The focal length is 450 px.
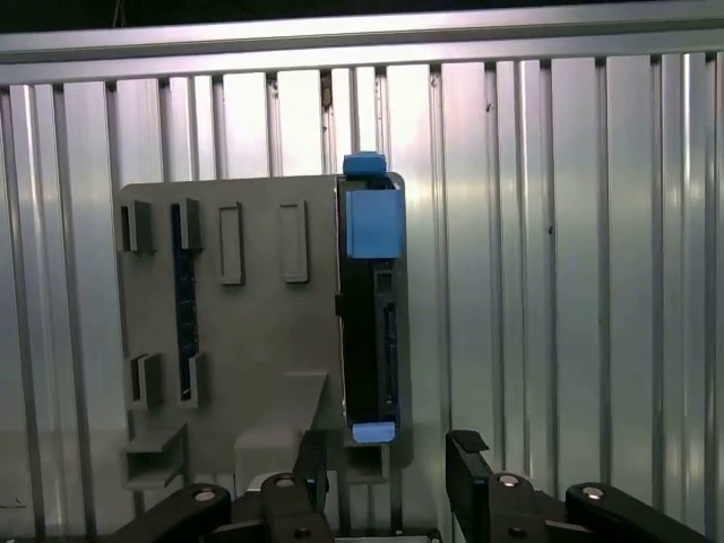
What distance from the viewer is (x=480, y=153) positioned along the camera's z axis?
330 mm

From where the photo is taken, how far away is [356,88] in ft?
1.077

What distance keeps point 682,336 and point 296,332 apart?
289mm

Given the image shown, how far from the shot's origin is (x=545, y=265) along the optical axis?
1.098ft

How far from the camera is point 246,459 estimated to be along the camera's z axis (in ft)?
0.629

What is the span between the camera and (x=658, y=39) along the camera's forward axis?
32.1 centimetres

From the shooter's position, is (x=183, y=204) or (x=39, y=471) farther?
(x=39, y=471)

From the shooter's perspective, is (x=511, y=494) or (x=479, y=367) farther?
(x=479, y=367)

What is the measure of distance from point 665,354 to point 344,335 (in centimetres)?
28.5

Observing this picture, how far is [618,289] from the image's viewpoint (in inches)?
13.12

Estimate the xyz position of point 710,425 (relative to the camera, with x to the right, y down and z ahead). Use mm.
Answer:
(269, 114, 340)

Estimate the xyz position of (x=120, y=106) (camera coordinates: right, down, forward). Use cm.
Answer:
(-17.8, -12.6, 33.1)

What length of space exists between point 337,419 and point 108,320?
0.622 ft

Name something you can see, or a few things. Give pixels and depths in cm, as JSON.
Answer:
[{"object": "holder", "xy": [250, 328], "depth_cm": 32.9}, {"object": "disk", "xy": [368, 328], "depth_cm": 17.8}]

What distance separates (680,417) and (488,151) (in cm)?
24.9

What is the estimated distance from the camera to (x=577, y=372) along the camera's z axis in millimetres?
336

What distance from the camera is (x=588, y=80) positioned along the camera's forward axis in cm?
32.5
